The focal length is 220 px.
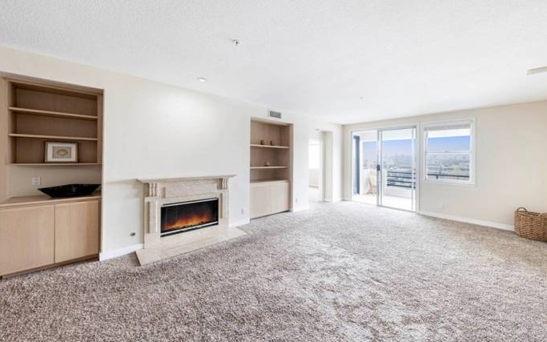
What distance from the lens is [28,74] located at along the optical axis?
2496 mm

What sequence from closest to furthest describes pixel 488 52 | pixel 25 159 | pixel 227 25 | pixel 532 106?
pixel 227 25 → pixel 488 52 → pixel 25 159 → pixel 532 106

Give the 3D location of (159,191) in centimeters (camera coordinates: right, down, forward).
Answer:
(-175, 30, 348)

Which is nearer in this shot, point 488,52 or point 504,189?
point 488,52

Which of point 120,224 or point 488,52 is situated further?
point 120,224

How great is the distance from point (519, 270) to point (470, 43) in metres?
2.82

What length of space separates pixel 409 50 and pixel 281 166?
3.87 meters

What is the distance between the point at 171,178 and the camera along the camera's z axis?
3.48 meters

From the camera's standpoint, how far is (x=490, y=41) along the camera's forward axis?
2039 mm

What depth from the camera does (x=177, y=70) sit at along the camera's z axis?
2.97 meters

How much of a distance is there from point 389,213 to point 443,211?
1138mm

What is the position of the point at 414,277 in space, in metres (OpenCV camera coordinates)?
(1.65, 1.24, 2.64)

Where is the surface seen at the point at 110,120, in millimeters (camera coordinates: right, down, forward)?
(-2223, -699, 3051)

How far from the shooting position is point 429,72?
2.82 metres

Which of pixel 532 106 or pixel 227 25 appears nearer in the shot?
pixel 227 25

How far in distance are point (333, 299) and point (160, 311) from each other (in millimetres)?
1612

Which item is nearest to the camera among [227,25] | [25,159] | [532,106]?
[227,25]

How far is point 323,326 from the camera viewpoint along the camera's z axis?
1.90 m

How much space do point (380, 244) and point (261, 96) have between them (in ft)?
10.8

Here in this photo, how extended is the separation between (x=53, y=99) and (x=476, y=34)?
16.4 ft

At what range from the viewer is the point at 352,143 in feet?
23.1

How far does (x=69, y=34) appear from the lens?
2.11 meters

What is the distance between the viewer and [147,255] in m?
3.21
